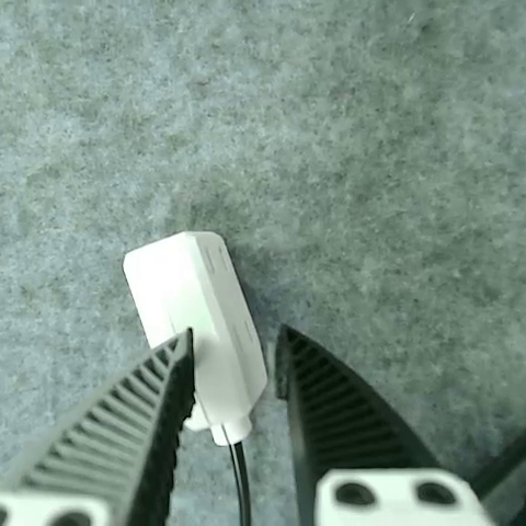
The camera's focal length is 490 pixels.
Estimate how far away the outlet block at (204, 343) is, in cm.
13.1
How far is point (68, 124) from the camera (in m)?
0.15
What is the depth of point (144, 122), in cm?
15.4
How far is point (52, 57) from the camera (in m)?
0.16
